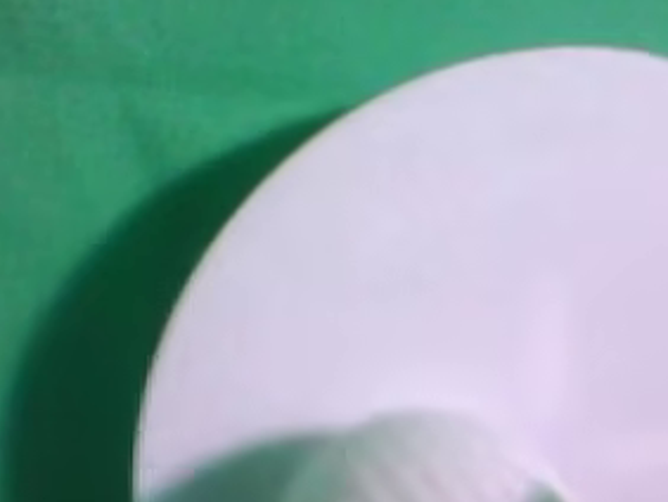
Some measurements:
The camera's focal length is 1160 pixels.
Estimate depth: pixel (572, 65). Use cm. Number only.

16.4

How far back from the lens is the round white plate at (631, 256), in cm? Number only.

16.9

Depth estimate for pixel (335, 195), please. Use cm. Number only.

16.2

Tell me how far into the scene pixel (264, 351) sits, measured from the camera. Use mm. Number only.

164

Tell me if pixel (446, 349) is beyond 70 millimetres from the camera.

Yes

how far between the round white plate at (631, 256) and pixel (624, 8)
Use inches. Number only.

1.5

